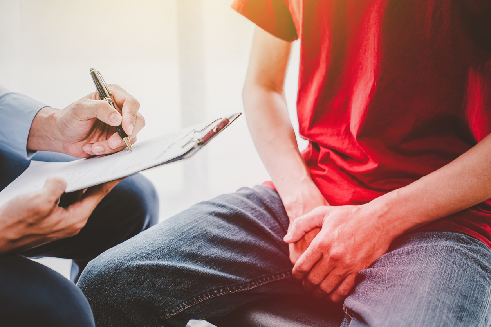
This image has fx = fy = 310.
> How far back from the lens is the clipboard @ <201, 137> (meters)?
Roughly 0.496 m.
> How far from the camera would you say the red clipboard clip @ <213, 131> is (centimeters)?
It's roughly 51.6 cm from the lens.
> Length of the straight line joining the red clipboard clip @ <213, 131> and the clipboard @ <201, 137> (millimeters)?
Just about 28 mm.
